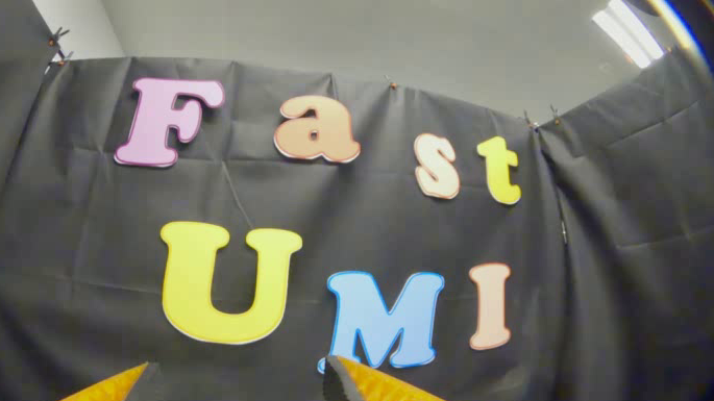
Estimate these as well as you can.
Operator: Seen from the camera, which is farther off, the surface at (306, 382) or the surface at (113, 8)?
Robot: the surface at (113, 8)
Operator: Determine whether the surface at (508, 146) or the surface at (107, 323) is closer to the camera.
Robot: the surface at (107, 323)
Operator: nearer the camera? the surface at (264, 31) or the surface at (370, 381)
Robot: the surface at (370, 381)
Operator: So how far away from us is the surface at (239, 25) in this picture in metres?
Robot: 2.13 meters
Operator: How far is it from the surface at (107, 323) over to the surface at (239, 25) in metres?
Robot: 2.46 meters
